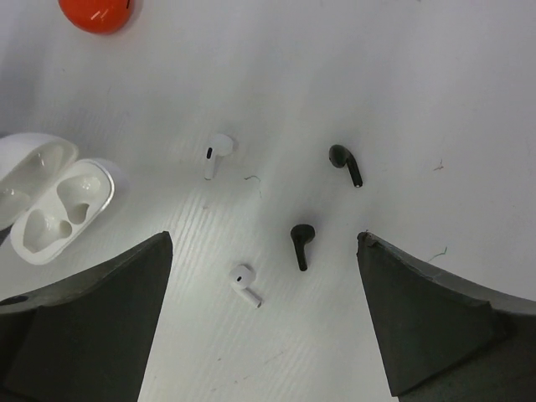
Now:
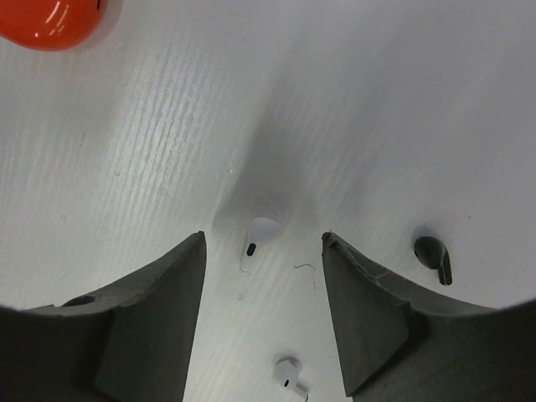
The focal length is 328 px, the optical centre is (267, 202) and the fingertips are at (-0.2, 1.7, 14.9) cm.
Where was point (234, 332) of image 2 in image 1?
[201, 239]
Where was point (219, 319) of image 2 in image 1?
[190, 227]
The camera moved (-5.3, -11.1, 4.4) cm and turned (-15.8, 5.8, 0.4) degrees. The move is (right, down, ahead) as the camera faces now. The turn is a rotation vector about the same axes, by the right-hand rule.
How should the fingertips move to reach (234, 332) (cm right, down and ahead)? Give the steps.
Match in image 1: (201, 239)
Lens distortion: small
Corrected for the turn = (201, 239) rotated by (15.8, -5.8, -0.4) degrees = (165, 148)
Shift in y = 148 − 332 = -184 px
Pixels from centre = 148 − 202 = -54 px
Depth = (focal length × move down − pixels from centre × move ahead) / shift = (328 × (-11.1) − (-54) × 4.4) / (-184) = (-3640.8 − (-237.6)) / (-184) = -3403.2 / (-184) = 18.5 cm
Right of the camera = (x − centre x) × depth / focal length = (234 − 267) × 18.5 / 328 = -1.9 cm
Down from the camera = (y − centre y) × depth / focal length = (332 − 202) × 18.5 / 328 = 7.3 cm
From the fingertips = (right, down, depth) − fingertips = (-1.9, 7.3, 18.5) − (-0.2, 1.7, 14.9) = (-1.7, 5.6, 3.6) cm
Between the fingers? no
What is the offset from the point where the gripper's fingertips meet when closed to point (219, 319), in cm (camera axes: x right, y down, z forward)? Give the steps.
Match in image 1: (190, 227)
Lens distortion: small
Corrected for the turn = (190, 227) rotated by (15.8, -5.8, -0.4) degrees = (152, 136)
Shift in y = 136 − 319 = -183 px
Pixels from centre = 136 − 202 = -66 px
Depth = (focal length × move down − pixels from centre × move ahead) / shift = (328 × (-11.1) − (-66) × 4.4) / (-183) = (-3640.8 − (-290.4)) / (-183) = -3350.4 / (-183) = 18.3 cm
Right of the camera = (x − centre x) × depth / focal length = (219 − 267) × 18.3 / 328 = -2.7 cm
Down from the camera = (y − centre y) × depth / focal length = (319 − 202) × 18.3 / 328 = 6.5 cm
From the fingertips = (right, down, depth) − fingertips = (-2.7, 6.5, 18.3) − (-0.2, 1.7, 14.9) = (-2.5, 4.8, 3.4) cm
Between the fingers? no
